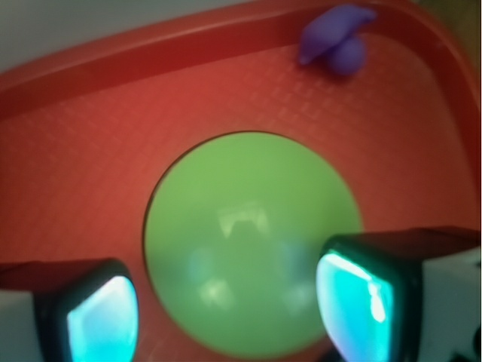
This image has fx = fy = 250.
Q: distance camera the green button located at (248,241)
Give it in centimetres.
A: 7.6 centimetres.
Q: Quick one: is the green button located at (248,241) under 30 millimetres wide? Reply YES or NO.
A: NO.
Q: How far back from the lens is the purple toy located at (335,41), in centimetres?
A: 10.2 centimetres.
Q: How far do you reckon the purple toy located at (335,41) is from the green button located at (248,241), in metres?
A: 0.091 metres.
